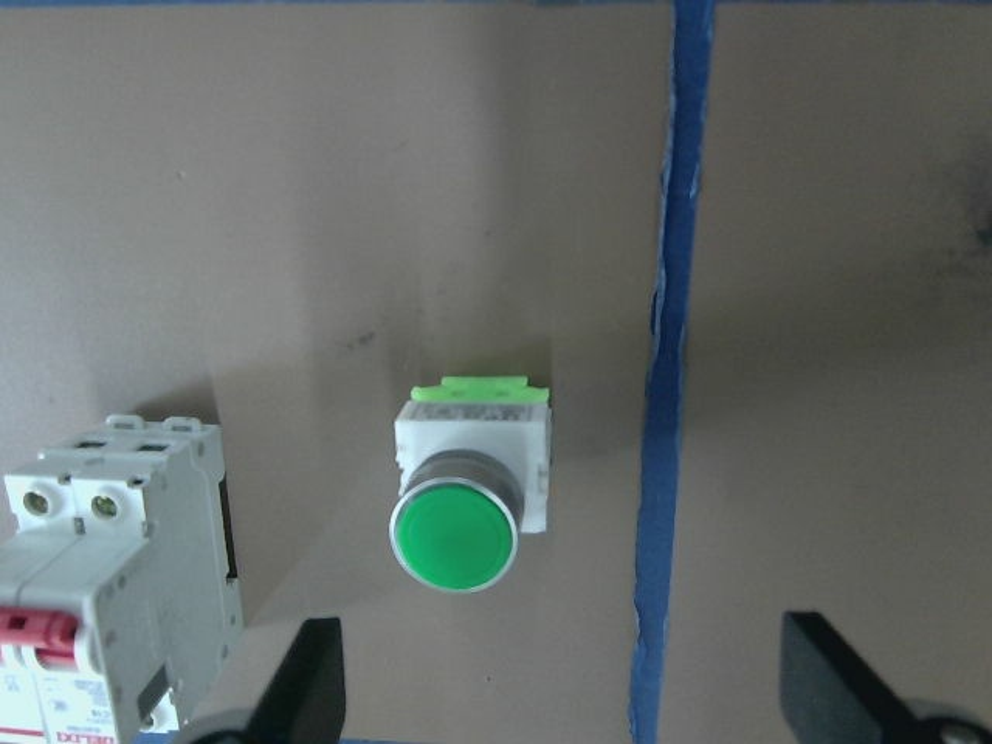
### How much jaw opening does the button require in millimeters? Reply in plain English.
26 mm

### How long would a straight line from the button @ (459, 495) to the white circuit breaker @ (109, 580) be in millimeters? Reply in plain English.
It comes to 86 mm.

